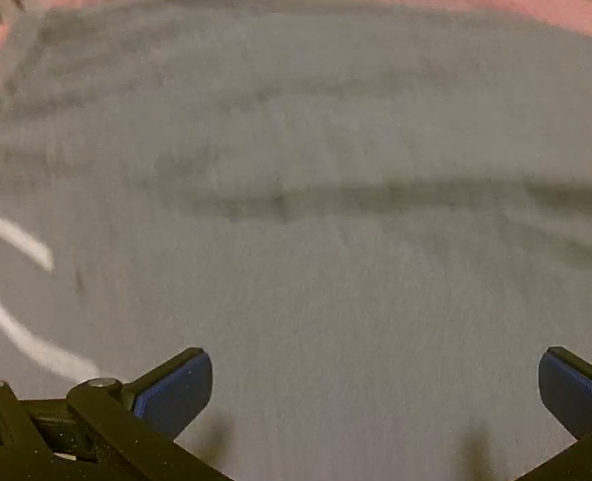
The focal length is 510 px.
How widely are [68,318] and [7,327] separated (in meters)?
0.037

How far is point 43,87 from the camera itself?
0.359 metres

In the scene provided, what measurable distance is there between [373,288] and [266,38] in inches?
9.03

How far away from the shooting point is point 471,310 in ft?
0.780

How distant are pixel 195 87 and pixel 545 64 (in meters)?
0.262

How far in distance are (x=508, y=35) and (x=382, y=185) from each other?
211 mm

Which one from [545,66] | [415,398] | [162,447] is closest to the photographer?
[162,447]

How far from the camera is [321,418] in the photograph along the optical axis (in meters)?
0.212

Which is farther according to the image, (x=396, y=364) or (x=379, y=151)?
(x=379, y=151)

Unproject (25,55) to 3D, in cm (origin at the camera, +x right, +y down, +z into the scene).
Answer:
(-24.0, -15.5, 38.3)

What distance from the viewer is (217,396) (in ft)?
0.724

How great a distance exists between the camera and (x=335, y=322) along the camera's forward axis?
240 mm

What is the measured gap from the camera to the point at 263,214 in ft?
0.922

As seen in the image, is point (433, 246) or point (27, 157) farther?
point (27, 157)

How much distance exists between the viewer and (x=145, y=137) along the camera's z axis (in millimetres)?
315

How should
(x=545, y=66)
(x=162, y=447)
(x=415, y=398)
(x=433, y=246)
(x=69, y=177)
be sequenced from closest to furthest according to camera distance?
1. (x=162, y=447)
2. (x=415, y=398)
3. (x=433, y=246)
4. (x=69, y=177)
5. (x=545, y=66)

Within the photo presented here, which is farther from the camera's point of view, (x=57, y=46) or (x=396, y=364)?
(x=57, y=46)

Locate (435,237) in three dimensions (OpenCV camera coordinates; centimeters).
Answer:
(7.2, -0.2, 26.1)

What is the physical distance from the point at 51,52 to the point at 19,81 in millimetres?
39

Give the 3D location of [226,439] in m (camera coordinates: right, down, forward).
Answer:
(-0.031, 0.084, 0.207)

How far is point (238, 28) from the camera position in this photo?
392mm

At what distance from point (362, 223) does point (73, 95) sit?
0.237 metres

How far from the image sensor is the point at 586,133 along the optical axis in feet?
0.968
